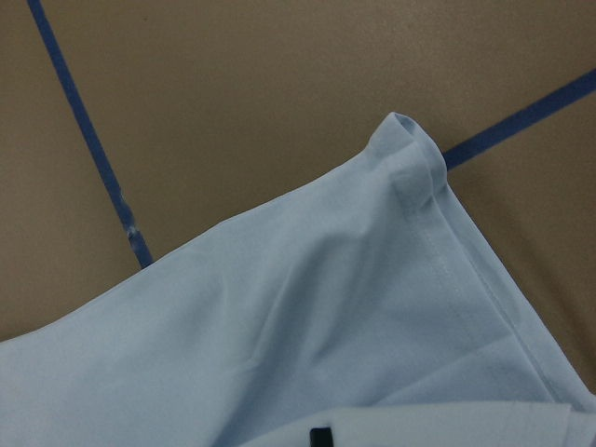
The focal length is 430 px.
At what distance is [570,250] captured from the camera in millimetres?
214

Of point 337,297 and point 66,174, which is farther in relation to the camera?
point 66,174

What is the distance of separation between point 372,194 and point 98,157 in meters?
0.191

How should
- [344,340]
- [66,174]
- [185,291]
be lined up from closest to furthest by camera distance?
[344,340] < [185,291] < [66,174]

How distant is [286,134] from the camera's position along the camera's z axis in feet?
0.849

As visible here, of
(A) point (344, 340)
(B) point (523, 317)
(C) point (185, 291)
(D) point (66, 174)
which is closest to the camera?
(B) point (523, 317)

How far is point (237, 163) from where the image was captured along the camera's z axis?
266mm

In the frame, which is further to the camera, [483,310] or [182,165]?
[182,165]

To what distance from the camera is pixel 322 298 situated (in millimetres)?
244

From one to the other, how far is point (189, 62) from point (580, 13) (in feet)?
0.742

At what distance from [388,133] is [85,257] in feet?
0.705

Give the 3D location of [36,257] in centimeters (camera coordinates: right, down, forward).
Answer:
(-18.6, 2.5, 30.4)

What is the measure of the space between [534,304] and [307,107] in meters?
0.163

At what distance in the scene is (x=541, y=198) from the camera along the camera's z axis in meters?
0.219

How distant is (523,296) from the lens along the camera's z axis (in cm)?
21.9

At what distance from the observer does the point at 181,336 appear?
0.267m

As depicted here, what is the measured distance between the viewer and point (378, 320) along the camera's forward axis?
0.235m

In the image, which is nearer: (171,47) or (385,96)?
(385,96)

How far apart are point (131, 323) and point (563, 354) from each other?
0.810 feet

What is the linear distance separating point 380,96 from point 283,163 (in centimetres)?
6.8

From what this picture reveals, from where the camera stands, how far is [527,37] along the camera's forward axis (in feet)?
0.744

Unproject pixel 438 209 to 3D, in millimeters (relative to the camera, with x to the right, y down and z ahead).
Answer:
(74, -7, 231)

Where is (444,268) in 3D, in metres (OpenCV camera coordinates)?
(0.077, 0.025, 0.228)
